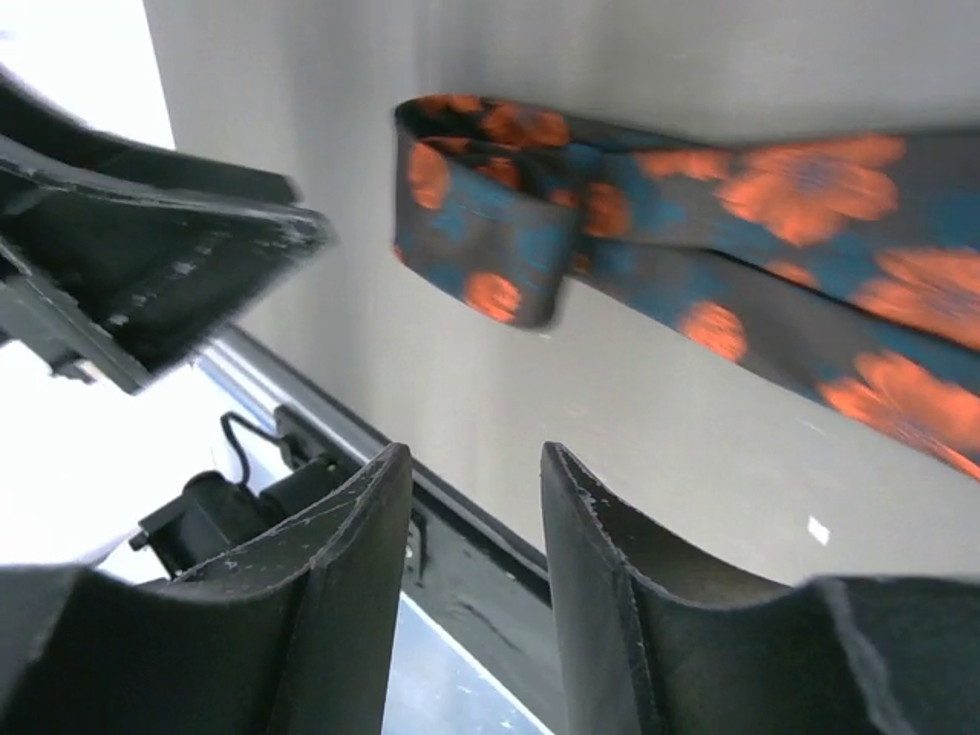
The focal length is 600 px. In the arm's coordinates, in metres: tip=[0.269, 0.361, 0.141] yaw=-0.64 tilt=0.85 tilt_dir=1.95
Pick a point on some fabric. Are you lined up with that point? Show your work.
Fabric: at (818, 261)
Where the gripper would land if lowered straight down: (686, 329)
Offset right in the picture ≈ 0.038 m
Offset up in the picture ≈ 0.034 m
Picture right, in the arm's axes = (cos(yaw), sin(yaw)) = (cos(-0.64), sin(-0.64)) = (0.802, -0.597)
Picture up, in the arm's axes = (-sin(yaw), cos(yaw)) = (0.597, 0.802)
Move = offset right * picture right + offset up * picture up = 0.038 * (0.802, -0.597) + 0.034 * (0.597, 0.802) = (0.051, 0.005) m
Goal = tip + move = (0.269, 0.361) + (0.051, 0.005) = (0.320, 0.366) m
Distance to move = sqrt(0.051^2 + 0.005^2) = 0.051 m
Lined up (within 0.02 m)? 0.051 >= 0.02, so no
